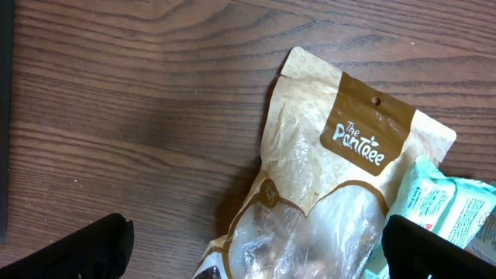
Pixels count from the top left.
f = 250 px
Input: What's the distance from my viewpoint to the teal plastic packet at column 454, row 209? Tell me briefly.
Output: Its depth is about 18.2 cm.
